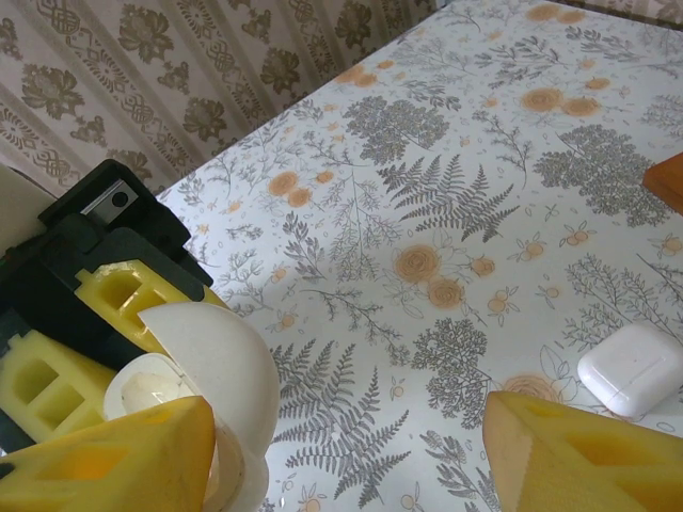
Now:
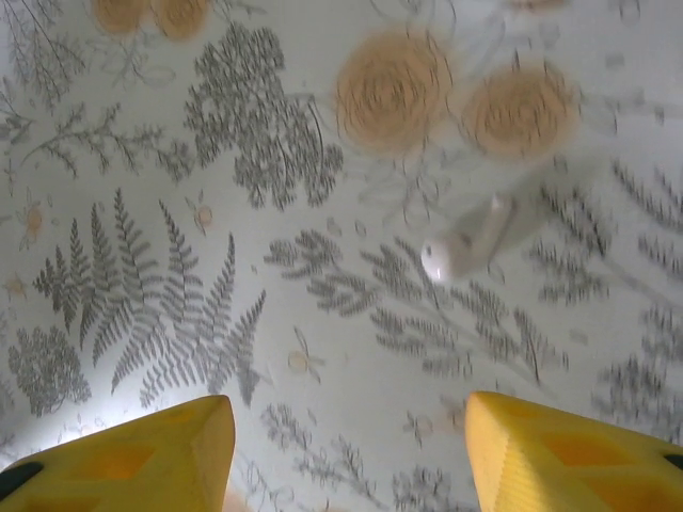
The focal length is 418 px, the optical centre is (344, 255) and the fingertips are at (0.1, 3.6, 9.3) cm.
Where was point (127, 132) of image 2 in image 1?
[378, 322]
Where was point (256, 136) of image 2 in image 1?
[451, 375]
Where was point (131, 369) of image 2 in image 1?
[294, 439]
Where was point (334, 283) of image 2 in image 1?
[454, 473]
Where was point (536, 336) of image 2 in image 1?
out of view
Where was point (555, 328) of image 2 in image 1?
out of view
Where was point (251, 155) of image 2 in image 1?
[442, 381]
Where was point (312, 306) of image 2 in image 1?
[434, 477]
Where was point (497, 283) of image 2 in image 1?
out of view
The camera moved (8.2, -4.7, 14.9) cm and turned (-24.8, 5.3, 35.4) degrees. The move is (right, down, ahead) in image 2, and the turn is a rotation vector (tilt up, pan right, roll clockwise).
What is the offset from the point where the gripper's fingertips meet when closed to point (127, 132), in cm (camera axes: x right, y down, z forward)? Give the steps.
In image 1: (378, 322)
Lens distortion: small
Corrected for the turn = (378, 322) rotated by (24.8, -5.3, -35.4) degrees = (319, 128)
Shift in x = 319 − 127 = 192 px
Pixels from centre = 319 − 344 = -25 px
Depth = (focal length × move right − pixels from centre × move ahead) ÷ shift = (418 × 8.2 − (-25) × 14.9) ÷ 192 = (3427.6 − (-372.5)) ÷ 192 = 3800.1 ÷ 192 = 19.8 cm
Right of the camera = (x − centre x) × depth ÷ focal length = (127 − 344) × 19.8 ÷ 418 = -10.3 cm
Down from the camera = (y − centre y) × depth ÷ focal length = (132 − 255) × 19.8 ÷ 418 = -5.8 cm
Offset = (right, down, depth) − fingertips = (-10.3, -5.8, 19.8) − (0.1, 3.6, 9.3) = (-10.4, -9.4, 10.5) cm
Between the fingers? no
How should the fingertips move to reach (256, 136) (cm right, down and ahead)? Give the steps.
In image 1: (451, 375)
Lens distortion: small
Corrected for the turn = (451, 375) rotated by (24.8, -5.3, -35.4) degrees = (407, 130)
Shift in x = 407 − 256 = 151 px
Pixels from centre = 407 − 344 = 63 px
Depth = (focal length × move right − pixels from centre × move ahead) ÷ shift = (418 × 8.2 − 63 × 14.9) ÷ 151 = (3427.6 − 938.7) ÷ 151 = 2488.9 ÷ 151 = 16.5 cm
Right of the camera = (x − centre x) × depth ÷ focal length = (256 − 344) × 16.5 ÷ 418 = -3.5 cm
Down from the camera = (y − centre y) × depth ÷ focal length = (136 − 255) × 16.5 ÷ 418 = -4.7 cm
Offset = (right, down, depth) − fingertips = (-3.5, -4.7, 16.5) − (0.1, 3.6, 9.3) = (-3.6, -8.3, 7.2) cm
Between the fingers? no
